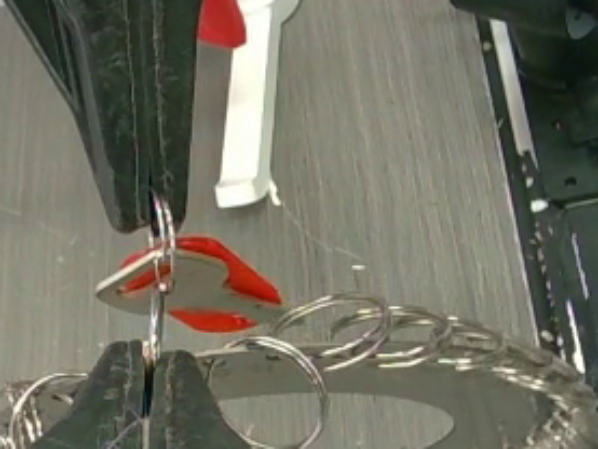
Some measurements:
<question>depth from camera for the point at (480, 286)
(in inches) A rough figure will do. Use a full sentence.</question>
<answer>Along the camera's viewing axis, the point at (480, 286) is 20 inches out.</answer>
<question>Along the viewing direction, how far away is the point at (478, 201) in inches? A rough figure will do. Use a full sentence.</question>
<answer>The z-distance from the camera to the point at (478, 201) is 21 inches.</answer>
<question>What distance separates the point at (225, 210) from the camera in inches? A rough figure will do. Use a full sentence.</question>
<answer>From the lens, the point at (225, 210) is about 24 inches away.</answer>
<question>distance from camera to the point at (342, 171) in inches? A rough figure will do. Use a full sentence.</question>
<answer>The point at (342, 171) is at a depth of 23 inches.</answer>
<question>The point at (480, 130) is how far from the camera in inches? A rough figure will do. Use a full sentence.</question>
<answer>Seen from the camera, the point at (480, 130) lies at a depth of 22 inches.</answer>
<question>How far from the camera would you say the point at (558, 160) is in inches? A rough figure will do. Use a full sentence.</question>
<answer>From where the picture was taken, the point at (558, 160) is about 21 inches away.</answer>
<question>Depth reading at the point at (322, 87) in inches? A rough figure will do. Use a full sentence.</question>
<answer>The point at (322, 87) appears at a camera distance of 24 inches.</answer>
